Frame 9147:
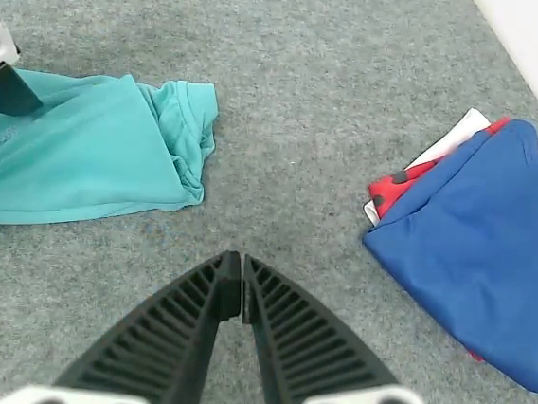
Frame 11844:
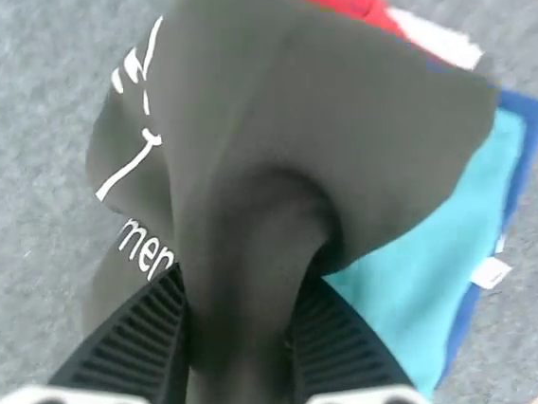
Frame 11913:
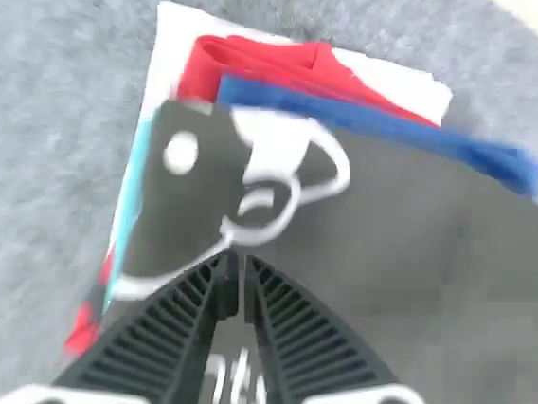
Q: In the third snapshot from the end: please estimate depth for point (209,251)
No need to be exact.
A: Close to 0.29 m.
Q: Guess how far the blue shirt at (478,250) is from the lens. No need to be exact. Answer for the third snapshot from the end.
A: Roughly 0.30 m from the viewpoint.
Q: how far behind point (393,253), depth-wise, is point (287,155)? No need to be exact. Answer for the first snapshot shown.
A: 0.05 m behind.
